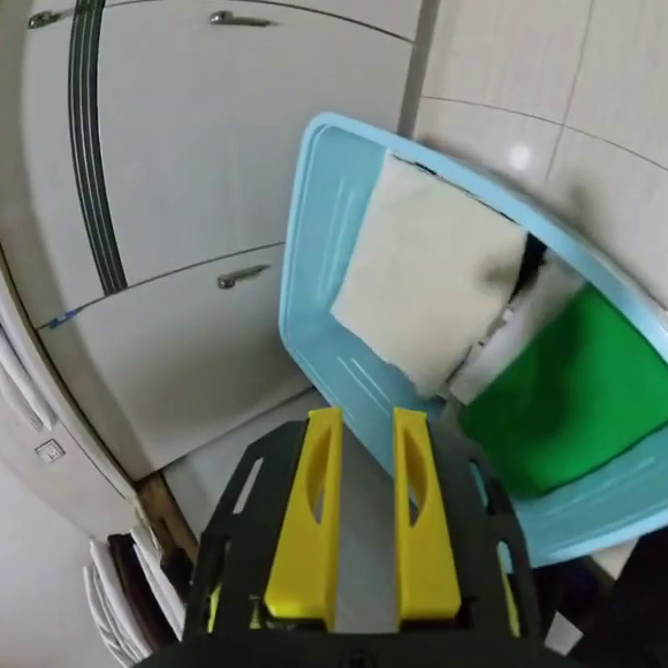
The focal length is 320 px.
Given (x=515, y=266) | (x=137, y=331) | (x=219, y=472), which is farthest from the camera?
(x=219, y=472)

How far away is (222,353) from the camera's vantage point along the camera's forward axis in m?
0.556

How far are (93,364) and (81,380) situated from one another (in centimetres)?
3.1

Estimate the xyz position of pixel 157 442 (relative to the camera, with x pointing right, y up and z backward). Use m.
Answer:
(-0.337, -0.185, -0.537)

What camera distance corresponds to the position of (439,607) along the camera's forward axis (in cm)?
4.5

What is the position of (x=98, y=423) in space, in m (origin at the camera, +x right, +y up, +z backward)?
(-0.383, -0.119, -0.434)

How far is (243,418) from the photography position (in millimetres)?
673

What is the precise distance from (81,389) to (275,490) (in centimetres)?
48.0

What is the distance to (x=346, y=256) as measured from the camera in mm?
485

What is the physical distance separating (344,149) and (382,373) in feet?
1.122

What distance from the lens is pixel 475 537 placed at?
6.0 centimetres

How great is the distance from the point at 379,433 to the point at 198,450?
1.318 ft

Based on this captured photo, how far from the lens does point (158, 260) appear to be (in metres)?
0.408

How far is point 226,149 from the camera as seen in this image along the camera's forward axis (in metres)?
0.389

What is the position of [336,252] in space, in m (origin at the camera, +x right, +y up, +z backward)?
(0.003, 0.119, -0.474)

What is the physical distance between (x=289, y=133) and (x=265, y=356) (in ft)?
1.286

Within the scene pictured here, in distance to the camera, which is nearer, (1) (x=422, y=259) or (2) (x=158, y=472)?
(1) (x=422, y=259)

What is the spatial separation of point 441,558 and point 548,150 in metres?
0.541

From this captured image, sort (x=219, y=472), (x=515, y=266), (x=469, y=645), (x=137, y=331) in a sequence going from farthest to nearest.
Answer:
(x=219, y=472), (x=137, y=331), (x=515, y=266), (x=469, y=645)

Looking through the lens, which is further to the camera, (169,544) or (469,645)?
(169,544)

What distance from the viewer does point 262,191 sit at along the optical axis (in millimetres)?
454

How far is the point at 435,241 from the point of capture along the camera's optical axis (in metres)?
0.372
